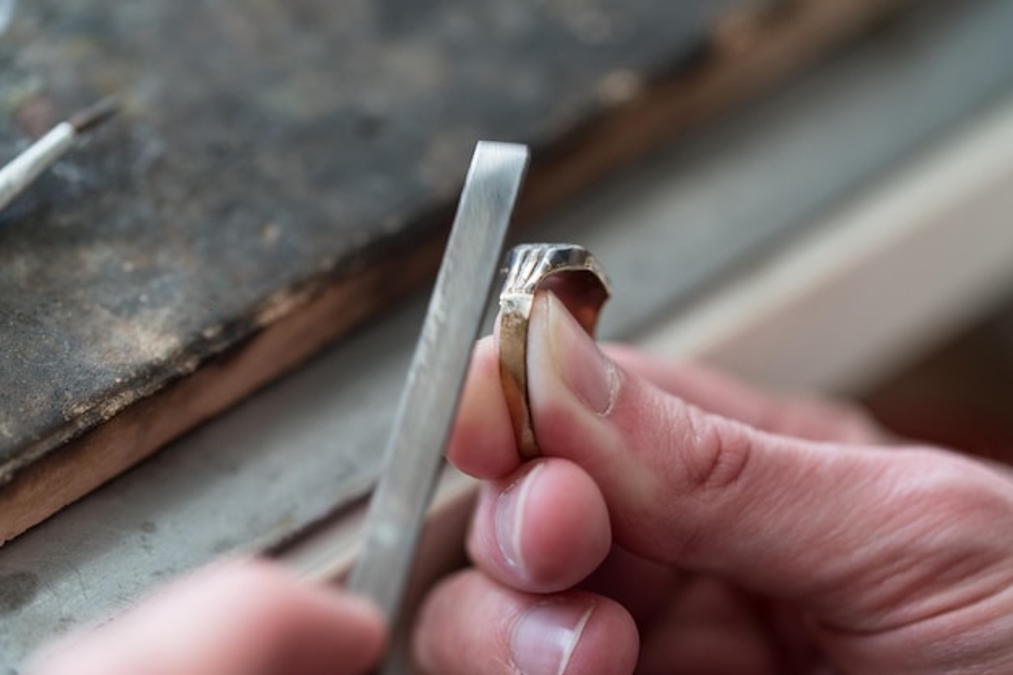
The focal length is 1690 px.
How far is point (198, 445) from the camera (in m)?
0.233
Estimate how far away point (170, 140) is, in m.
0.254
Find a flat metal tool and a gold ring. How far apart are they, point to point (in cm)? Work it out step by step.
Flat metal tool: at (439, 374), depth ≈ 17.9 cm
Gold ring: at (517, 316), depth ≈ 19.1 cm
Gap in the image plane ≈ 1.0 cm
Depth gap = 19.1 - 17.9 = 1.2 cm
Straight-line distance = √(gap in the image plane² + depth gap²) = √(1.0² + 1.2²) = 1.6 cm
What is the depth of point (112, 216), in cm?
23.9
